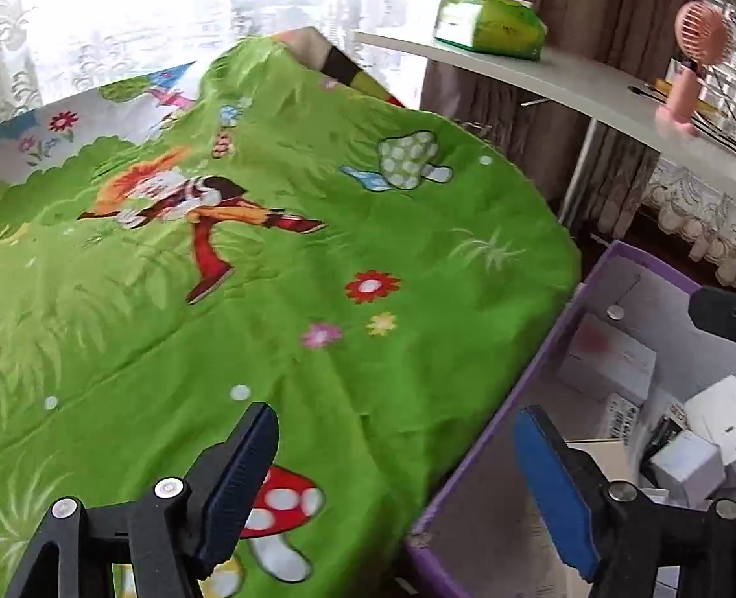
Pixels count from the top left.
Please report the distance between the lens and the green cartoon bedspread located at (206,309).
23.5 cm
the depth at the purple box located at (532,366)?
20.4 cm
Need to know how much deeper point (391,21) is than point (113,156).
27.7 cm
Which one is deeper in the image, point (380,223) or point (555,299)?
point (380,223)
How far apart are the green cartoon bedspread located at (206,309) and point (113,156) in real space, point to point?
32.6 cm
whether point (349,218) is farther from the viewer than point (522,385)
yep
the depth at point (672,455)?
21.6 cm
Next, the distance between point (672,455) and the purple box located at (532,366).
15.7 cm
